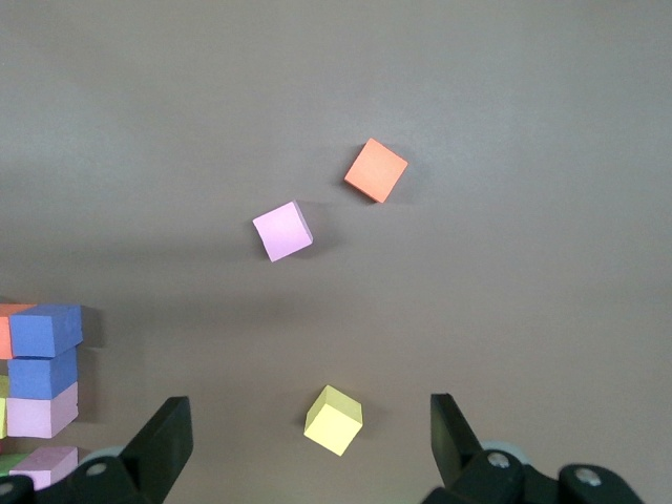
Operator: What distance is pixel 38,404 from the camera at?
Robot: 22.2 inches
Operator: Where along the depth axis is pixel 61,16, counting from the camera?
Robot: 21.6 inches
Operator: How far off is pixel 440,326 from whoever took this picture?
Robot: 24.2 inches
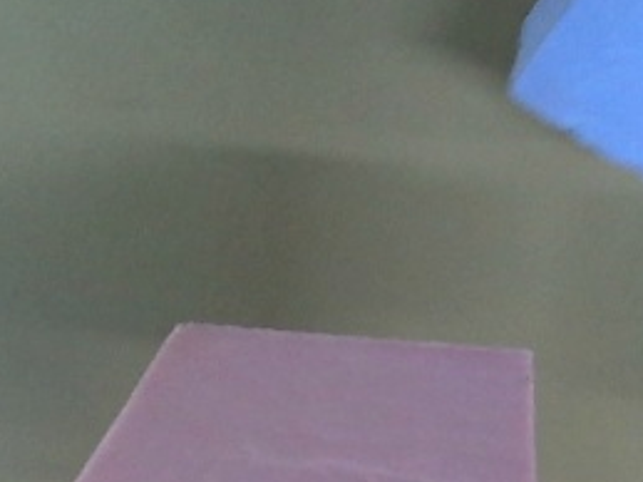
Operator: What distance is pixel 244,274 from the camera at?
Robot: 11.5 inches
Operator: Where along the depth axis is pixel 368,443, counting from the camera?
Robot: 5.3 inches
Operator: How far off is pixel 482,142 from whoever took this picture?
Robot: 10.1 inches
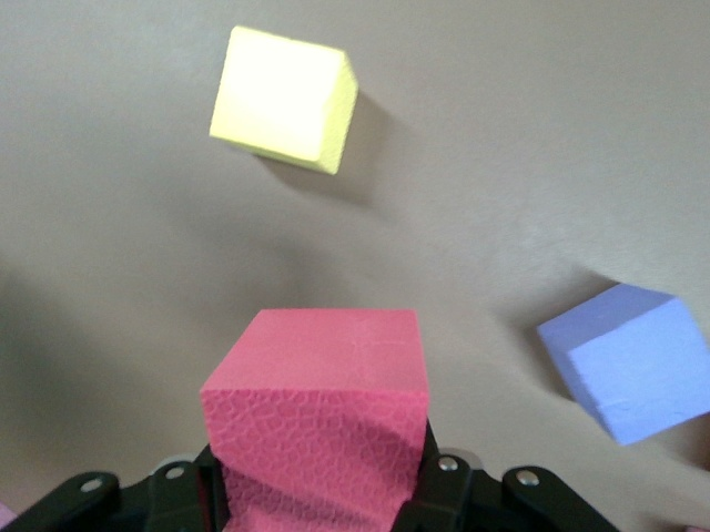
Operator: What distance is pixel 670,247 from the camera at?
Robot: 10.3 inches
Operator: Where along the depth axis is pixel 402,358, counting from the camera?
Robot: 5.2 inches
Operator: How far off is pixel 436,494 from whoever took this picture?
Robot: 3.9 inches
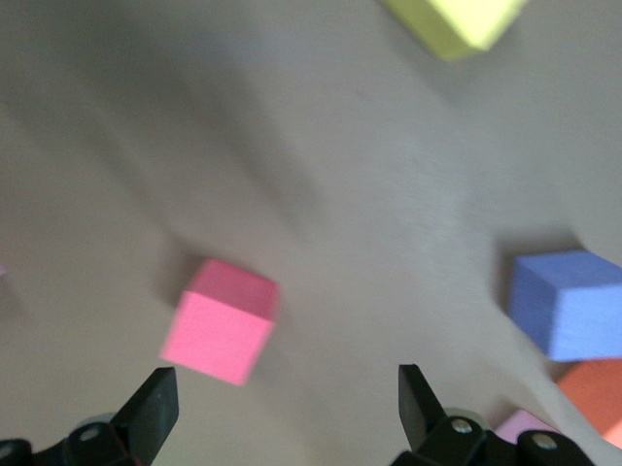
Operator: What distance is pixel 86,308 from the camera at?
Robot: 12.4 inches
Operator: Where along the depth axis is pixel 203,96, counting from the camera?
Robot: 10.3 inches
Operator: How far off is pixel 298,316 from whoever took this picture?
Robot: 12.6 inches
